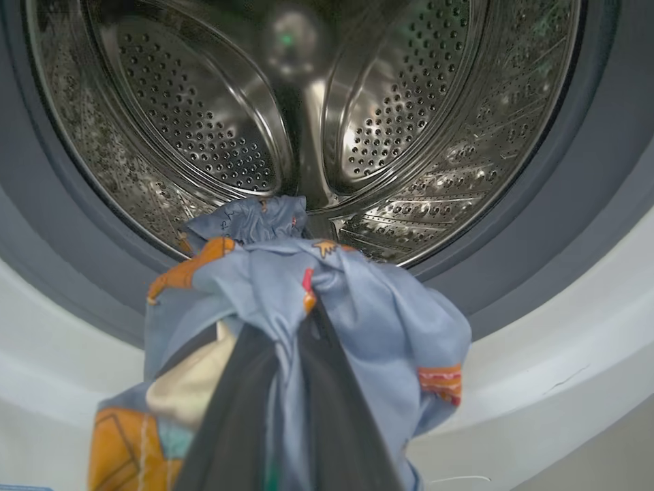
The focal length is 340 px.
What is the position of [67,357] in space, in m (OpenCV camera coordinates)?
(-0.149, 0.065, 0.178)

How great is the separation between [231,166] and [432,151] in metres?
0.279

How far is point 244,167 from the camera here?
46.0cm

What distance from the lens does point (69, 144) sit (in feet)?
0.574

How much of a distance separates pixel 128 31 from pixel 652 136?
18.27 inches

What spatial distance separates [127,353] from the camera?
18.4 centimetres

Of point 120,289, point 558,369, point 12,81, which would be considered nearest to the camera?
point 12,81

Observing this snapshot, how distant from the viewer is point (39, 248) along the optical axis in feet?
0.434

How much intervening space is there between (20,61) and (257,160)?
0.329 m

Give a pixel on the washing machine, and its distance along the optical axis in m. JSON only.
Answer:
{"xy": [576, 328], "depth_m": 0.219}

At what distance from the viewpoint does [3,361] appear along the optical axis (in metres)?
0.167

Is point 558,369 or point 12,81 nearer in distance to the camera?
point 12,81

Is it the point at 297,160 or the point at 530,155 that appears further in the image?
the point at 297,160

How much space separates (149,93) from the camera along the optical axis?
396mm

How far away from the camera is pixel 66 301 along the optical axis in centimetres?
15.2

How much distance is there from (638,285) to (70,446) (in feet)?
1.218

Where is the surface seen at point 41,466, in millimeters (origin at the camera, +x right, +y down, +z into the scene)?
(-213, 167, 226)

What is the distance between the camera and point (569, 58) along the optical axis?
0.577ft
